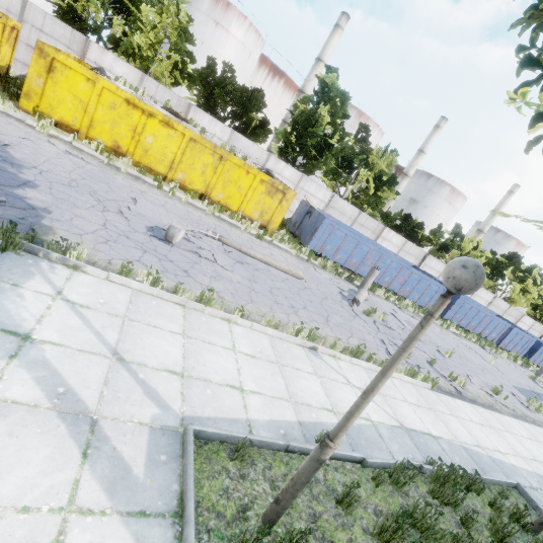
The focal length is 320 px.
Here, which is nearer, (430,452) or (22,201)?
(430,452)

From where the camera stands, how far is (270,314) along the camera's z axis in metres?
8.53

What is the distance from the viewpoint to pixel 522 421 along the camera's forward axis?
1181cm

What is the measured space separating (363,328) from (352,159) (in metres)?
23.4

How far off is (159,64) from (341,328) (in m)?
20.2

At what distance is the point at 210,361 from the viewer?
18.1ft

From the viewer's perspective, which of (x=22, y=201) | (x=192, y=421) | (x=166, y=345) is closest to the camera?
(x=192, y=421)

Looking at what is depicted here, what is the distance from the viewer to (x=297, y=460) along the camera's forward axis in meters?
4.53

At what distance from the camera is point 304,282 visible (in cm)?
1304

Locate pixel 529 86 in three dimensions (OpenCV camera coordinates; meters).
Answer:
(2.15, -1.54, 2.64)

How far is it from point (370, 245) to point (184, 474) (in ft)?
59.5

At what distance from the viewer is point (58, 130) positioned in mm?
13692

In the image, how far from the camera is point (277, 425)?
4943 millimetres

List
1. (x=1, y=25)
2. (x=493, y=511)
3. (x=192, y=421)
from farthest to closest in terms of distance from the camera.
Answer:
(x=1, y=25) > (x=493, y=511) > (x=192, y=421)

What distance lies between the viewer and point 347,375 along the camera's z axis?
7709mm

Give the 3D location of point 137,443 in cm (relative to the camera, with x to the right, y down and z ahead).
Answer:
(-148, 191, 361)

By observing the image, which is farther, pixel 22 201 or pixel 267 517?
pixel 22 201

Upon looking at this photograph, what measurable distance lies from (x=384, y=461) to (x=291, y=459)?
1868 mm

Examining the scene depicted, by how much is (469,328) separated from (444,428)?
2081cm

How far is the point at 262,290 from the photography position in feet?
32.2

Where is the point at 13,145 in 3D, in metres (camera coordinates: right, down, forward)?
(-7.23, -3.53, 9.66)

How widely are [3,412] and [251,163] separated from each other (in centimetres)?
1542

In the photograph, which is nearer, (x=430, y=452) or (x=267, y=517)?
(x=267, y=517)
